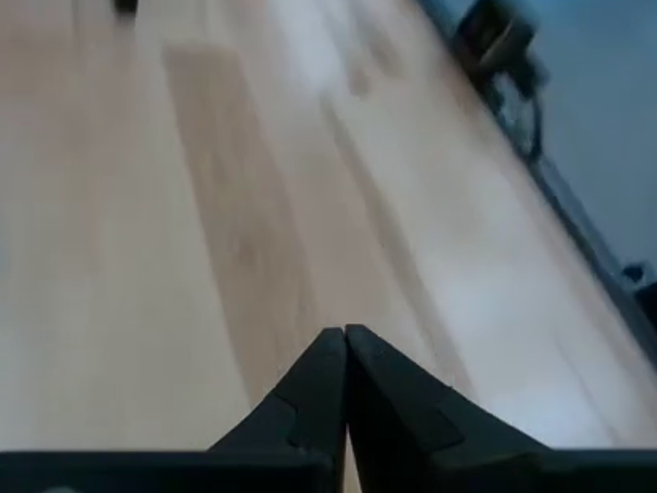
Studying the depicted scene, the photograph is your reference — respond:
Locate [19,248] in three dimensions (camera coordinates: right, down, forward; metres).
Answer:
(-0.115, 0.001, 0.184)

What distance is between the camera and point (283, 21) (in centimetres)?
35.3

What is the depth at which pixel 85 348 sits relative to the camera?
17.4 cm

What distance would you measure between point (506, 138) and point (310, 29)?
160 millimetres

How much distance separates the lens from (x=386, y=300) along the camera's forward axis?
0.809ft

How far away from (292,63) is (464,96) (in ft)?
0.462

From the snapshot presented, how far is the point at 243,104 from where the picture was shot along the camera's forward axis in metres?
0.286

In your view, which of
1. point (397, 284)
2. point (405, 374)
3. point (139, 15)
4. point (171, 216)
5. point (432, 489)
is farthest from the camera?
point (139, 15)

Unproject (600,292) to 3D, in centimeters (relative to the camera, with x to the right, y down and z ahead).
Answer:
(16.4, 2.8, 32.2)

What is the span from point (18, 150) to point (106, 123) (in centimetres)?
4.2

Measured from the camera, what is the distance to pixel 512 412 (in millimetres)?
239

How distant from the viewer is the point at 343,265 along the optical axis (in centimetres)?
24.8

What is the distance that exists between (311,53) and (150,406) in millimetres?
256

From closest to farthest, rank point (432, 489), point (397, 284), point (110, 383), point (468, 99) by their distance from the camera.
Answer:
point (432, 489)
point (110, 383)
point (397, 284)
point (468, 99)

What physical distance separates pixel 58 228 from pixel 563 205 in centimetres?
31.3

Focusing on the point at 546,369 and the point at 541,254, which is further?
the point at 541,254

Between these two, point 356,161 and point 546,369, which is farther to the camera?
point 356,161

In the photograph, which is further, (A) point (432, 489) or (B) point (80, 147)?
(B) point (80, 147)

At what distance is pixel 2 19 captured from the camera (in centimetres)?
24.8

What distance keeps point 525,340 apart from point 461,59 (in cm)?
23.7

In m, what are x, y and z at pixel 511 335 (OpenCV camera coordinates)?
(0.092, 0.046, 0.268)

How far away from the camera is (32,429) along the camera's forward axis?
0.501ft

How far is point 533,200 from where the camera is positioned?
35.0cm
